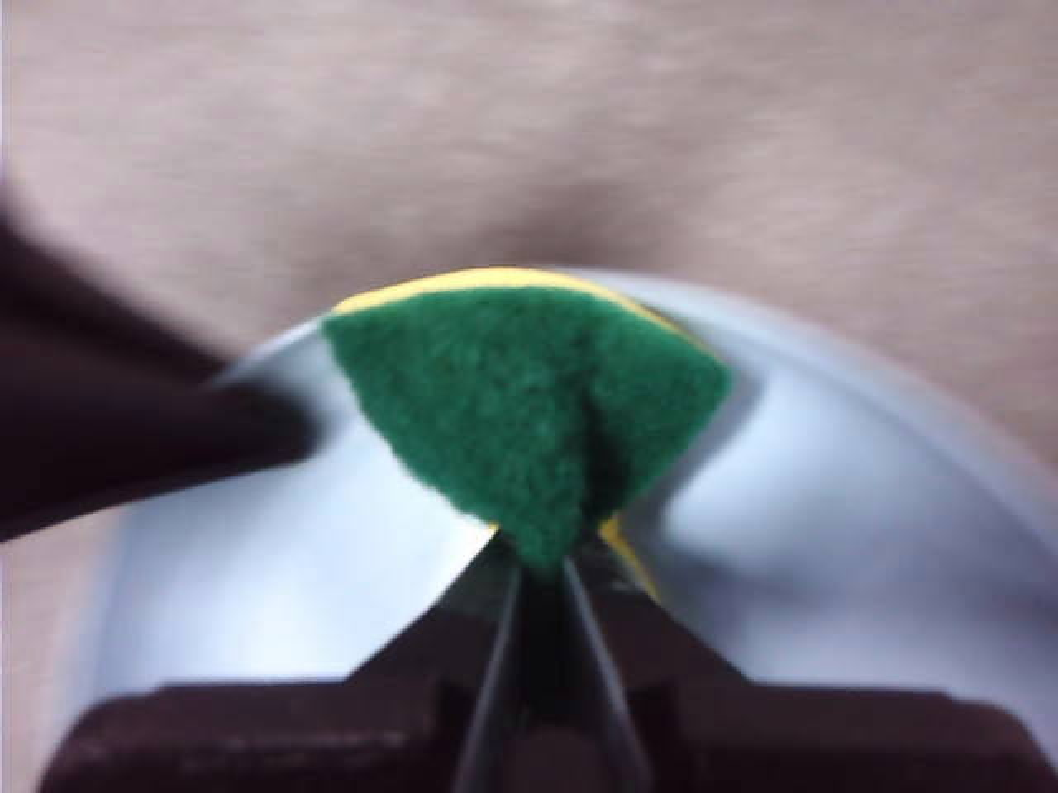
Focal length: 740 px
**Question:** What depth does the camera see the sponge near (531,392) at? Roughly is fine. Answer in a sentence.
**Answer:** The sponge near (531,392) has a depth from the camera of 5 in.

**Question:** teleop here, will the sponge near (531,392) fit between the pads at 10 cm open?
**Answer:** yep

